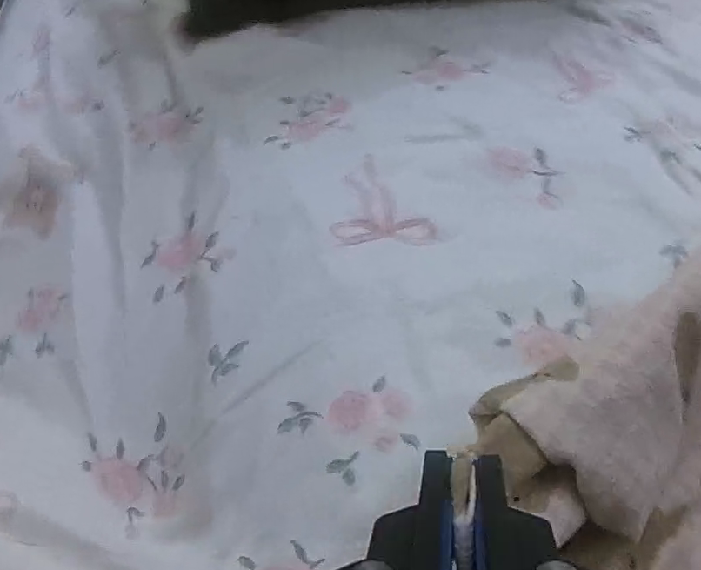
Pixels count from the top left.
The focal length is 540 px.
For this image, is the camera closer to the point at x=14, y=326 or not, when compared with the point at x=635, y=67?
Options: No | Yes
Yes
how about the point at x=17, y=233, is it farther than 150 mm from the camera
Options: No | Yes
Yes
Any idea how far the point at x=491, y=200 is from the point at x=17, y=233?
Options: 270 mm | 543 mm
270 mm
